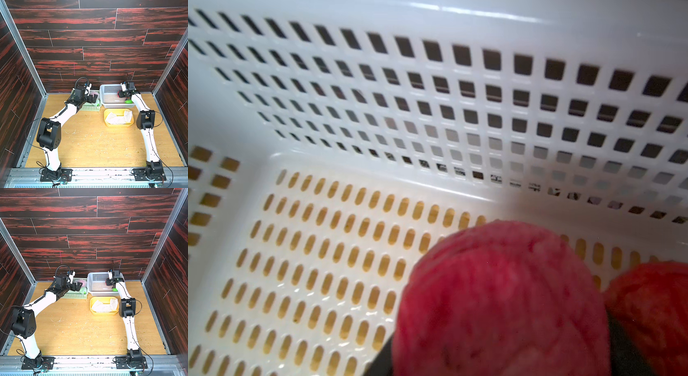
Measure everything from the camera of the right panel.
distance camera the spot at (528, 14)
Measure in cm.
I'd estimate 6.7 centimetres.
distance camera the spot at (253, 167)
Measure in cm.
I'd estimate 20.1 centimetres.
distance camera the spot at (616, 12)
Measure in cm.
I'd estimate 6.0 centimetres.
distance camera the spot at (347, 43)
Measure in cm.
I'd estimate 10.4 centimetres.
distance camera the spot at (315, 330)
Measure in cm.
I'd estimate 17.1 centimetres.
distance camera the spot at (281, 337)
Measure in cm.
I'd estimate 17.5 centimetres.
